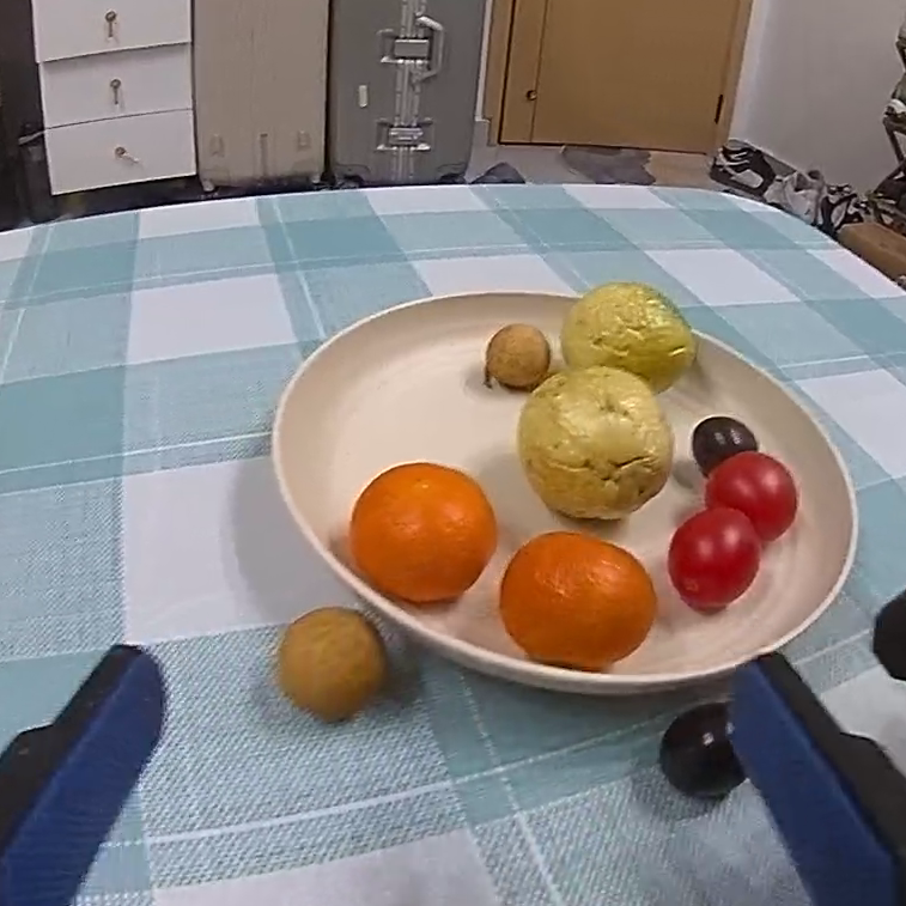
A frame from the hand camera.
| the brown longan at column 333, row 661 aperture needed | 3.1cm |
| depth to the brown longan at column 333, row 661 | 18.8cm |
